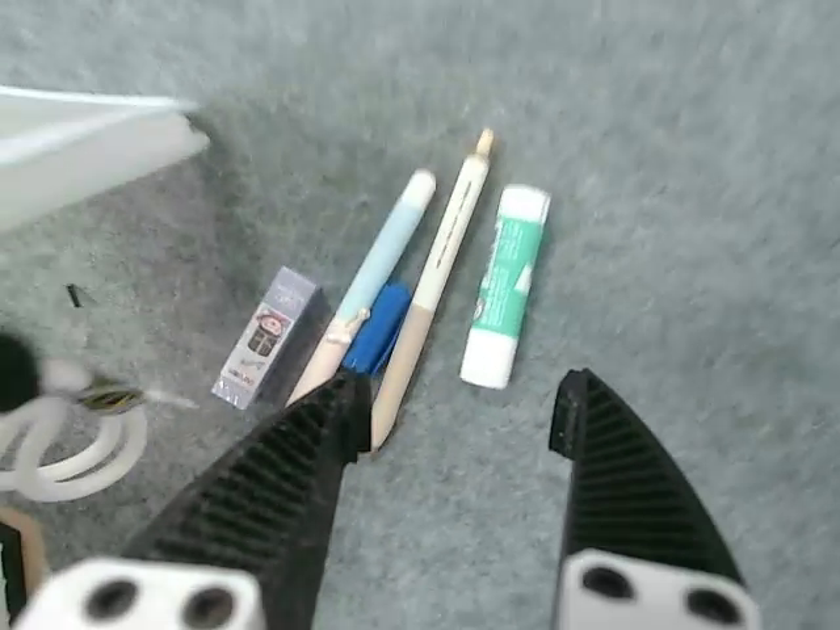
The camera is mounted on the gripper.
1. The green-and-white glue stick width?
1.9 cm
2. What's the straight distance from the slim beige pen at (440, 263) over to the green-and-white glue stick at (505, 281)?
2.7 cm
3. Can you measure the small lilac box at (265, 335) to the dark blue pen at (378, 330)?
4.5 cm
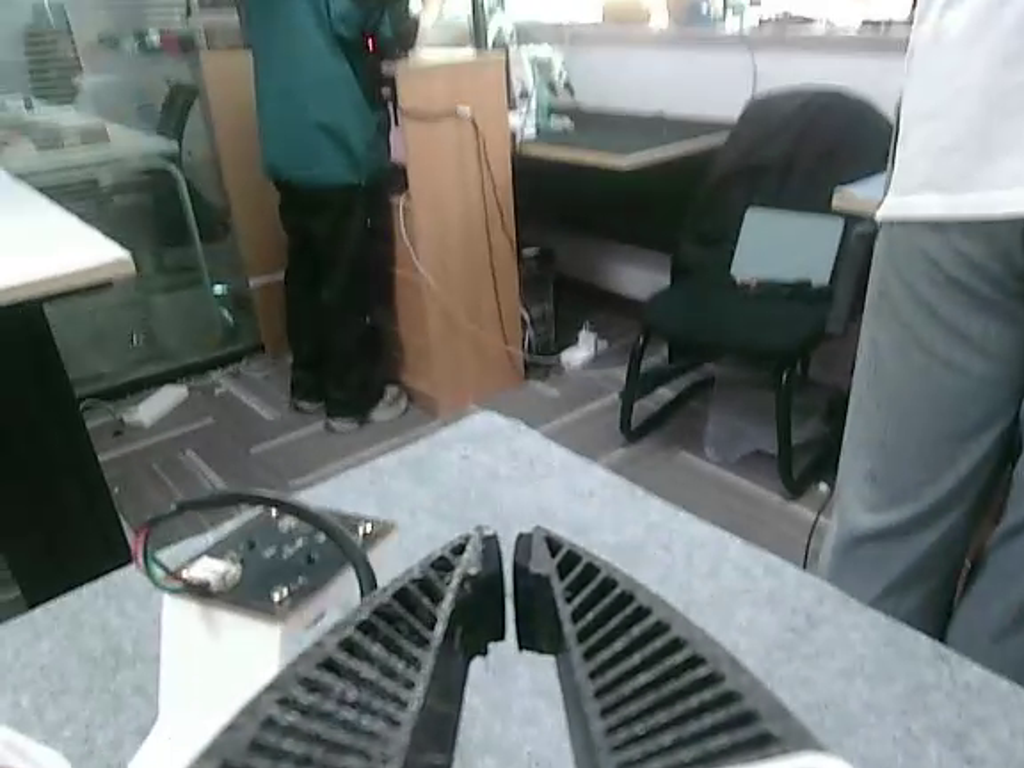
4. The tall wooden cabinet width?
28.5 cm
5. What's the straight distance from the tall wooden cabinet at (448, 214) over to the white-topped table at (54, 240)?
83.2 cm
